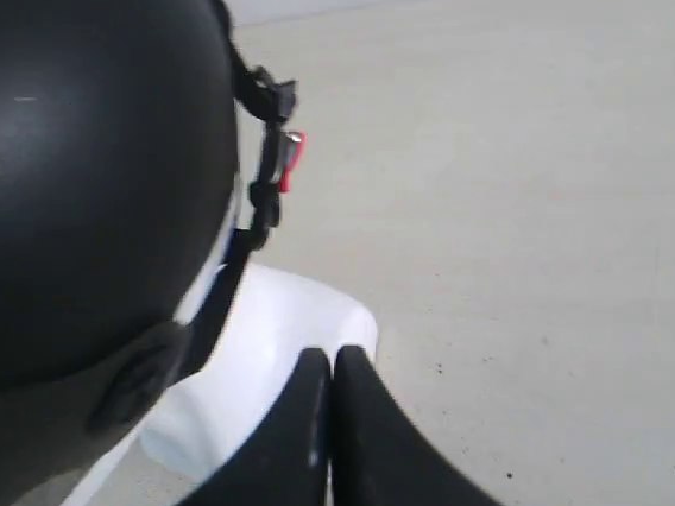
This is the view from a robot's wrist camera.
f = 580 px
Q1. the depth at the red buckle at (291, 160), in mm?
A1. Roughly 267 millimeters.

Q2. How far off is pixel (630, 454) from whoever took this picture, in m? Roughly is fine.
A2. Roughly 0.34 meters.

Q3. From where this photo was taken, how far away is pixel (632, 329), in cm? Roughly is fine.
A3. Roughly 37 centimeters.

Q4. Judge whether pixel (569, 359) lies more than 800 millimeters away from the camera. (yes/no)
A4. No.

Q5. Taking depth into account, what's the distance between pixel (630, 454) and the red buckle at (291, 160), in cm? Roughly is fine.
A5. Roughly 26 centimeters.

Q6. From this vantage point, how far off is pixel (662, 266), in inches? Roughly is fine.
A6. Roughly 15 inches.

